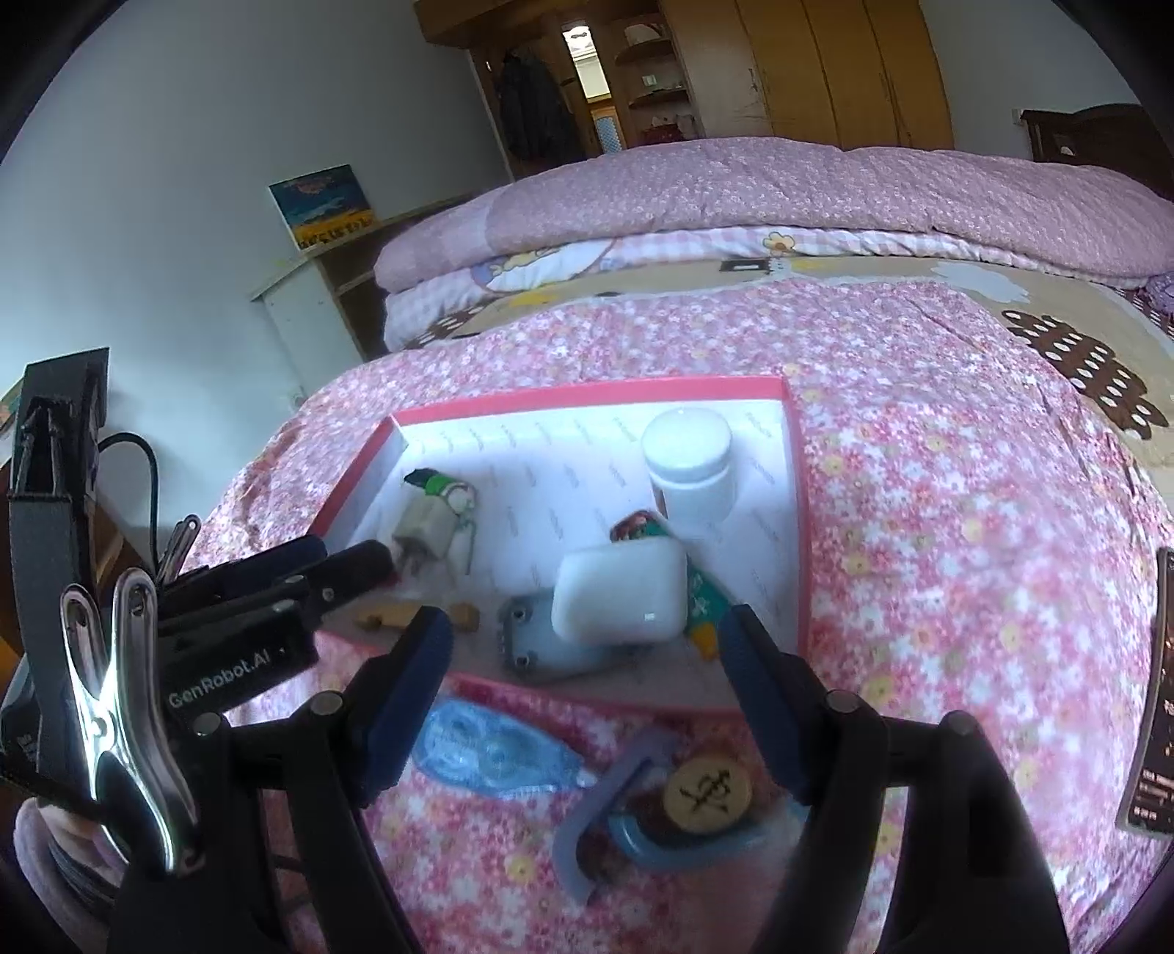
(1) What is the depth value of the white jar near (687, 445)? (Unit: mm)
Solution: Maybe 191 millimeters.
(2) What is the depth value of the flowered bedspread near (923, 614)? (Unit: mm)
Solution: Maybe 148 millimeters.
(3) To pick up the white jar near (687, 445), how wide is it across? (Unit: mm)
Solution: Approximately 37 millimeters.
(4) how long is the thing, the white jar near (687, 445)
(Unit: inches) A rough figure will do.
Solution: Around 2 inches, longest side.
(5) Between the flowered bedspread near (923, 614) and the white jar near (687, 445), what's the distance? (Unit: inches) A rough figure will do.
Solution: About 5 inches.
